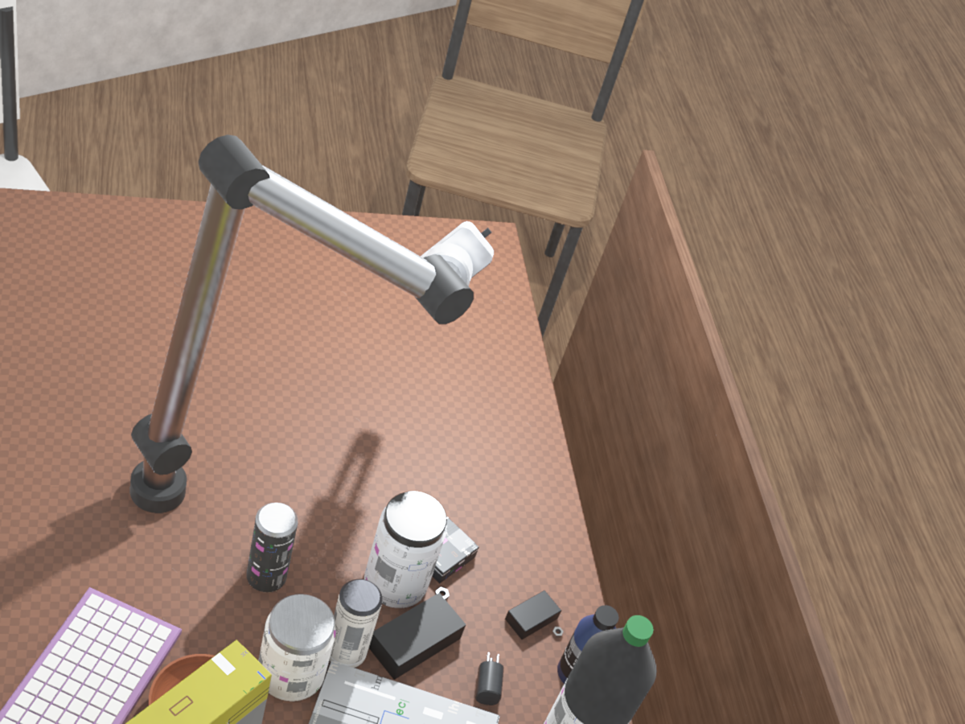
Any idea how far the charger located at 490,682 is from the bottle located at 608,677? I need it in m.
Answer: 0.25 m.
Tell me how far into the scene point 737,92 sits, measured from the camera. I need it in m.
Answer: 4.40 m.
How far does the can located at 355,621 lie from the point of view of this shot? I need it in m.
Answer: 1.64 m.
